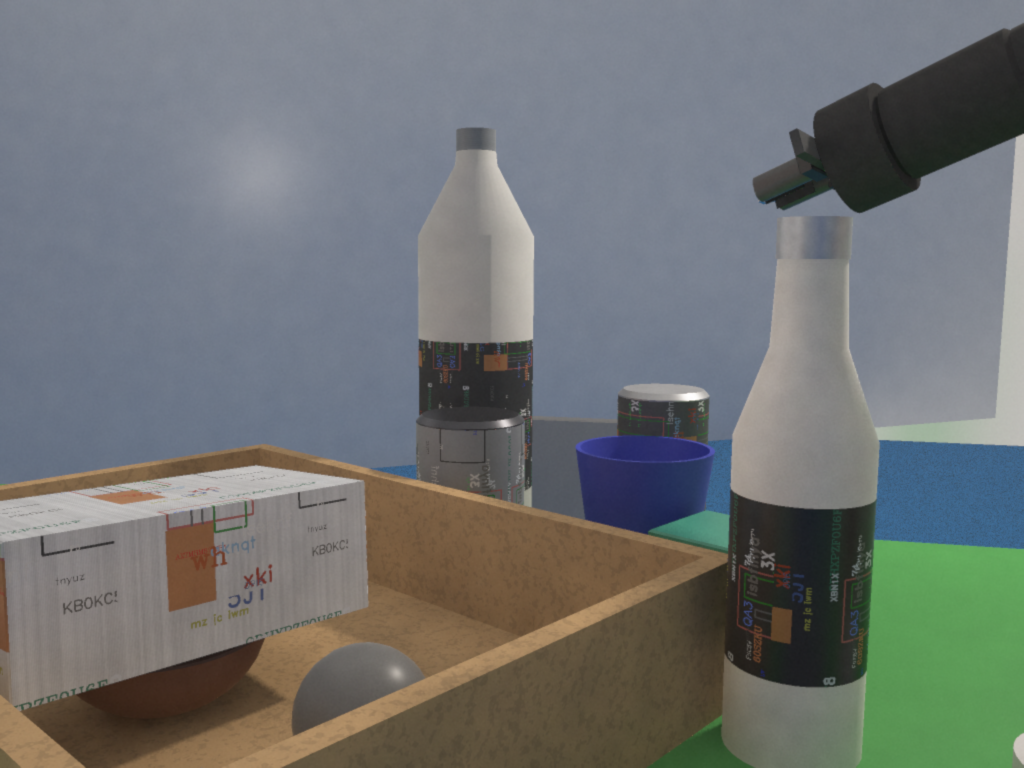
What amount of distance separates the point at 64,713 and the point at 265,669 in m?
0.09

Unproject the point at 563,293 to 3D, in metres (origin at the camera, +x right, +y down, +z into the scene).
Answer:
(0.238, -0.418, 4.263)

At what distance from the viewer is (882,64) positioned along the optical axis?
481.8 cm

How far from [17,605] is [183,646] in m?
0.07

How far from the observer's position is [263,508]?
1.358 ft

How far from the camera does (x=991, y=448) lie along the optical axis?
452.8cm

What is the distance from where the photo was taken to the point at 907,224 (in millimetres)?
5013

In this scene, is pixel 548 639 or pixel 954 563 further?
pixel 954 563

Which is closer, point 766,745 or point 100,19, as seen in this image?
point 766,745

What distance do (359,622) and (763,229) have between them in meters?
4.43

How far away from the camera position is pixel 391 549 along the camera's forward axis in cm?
59.2

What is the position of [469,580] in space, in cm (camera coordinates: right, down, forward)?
(-2.5, 11.6, 54.6)

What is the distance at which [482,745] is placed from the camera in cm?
31.2

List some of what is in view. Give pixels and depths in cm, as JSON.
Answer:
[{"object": "bottle", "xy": [802, 522], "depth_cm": 37.0}]

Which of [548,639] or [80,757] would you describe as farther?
[80,757]

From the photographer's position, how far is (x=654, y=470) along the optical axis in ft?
1.83

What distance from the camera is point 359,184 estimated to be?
3.84m

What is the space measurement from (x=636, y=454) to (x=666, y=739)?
0.863ft
